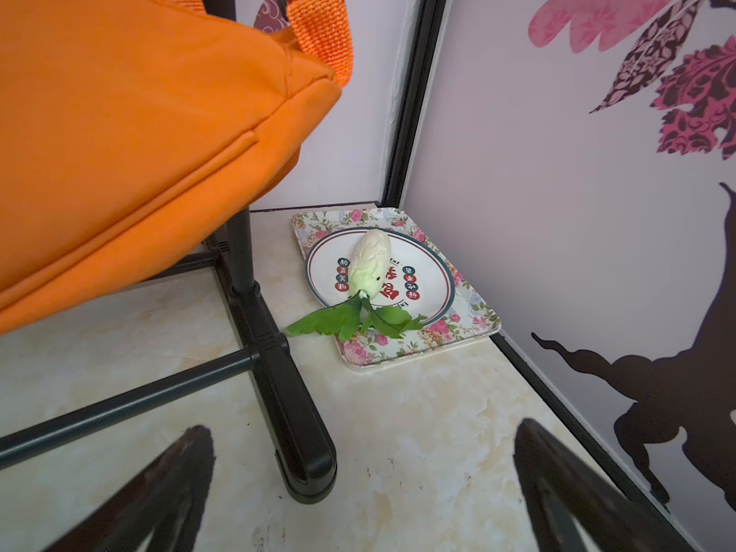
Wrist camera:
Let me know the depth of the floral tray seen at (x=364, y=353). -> 34.1 cm
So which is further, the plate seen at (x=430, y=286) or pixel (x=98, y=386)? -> the plate seen at (x=430, y=286)
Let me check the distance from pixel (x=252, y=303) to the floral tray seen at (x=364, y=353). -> 13.1 cm
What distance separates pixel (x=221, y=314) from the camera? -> 36.2 cm
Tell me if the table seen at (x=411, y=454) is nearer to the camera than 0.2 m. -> no
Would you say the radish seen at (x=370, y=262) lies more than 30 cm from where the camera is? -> yes
